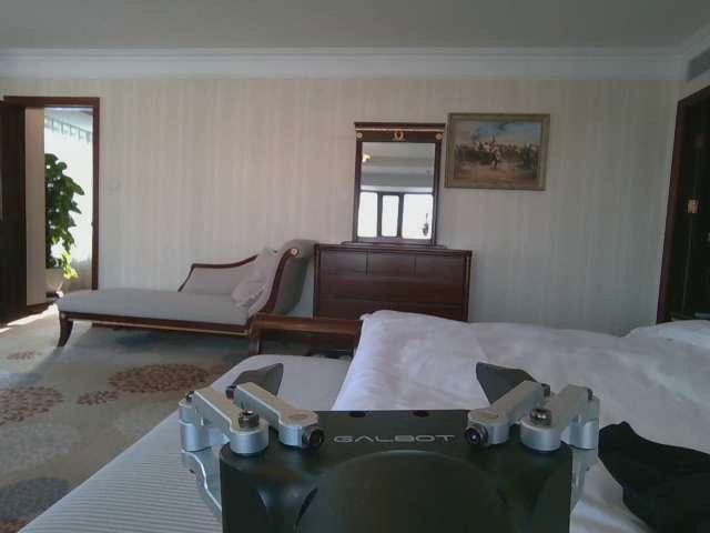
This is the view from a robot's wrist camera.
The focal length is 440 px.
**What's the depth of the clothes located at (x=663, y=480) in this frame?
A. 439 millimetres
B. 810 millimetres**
A.

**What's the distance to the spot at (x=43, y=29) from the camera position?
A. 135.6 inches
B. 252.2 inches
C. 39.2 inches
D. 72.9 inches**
A.

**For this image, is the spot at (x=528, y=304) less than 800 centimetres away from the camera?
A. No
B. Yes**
B.

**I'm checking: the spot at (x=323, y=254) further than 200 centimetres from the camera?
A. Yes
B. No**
A.

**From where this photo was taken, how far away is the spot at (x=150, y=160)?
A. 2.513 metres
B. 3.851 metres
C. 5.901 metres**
B.

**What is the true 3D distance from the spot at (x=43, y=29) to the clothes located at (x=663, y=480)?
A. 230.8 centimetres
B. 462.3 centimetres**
B.

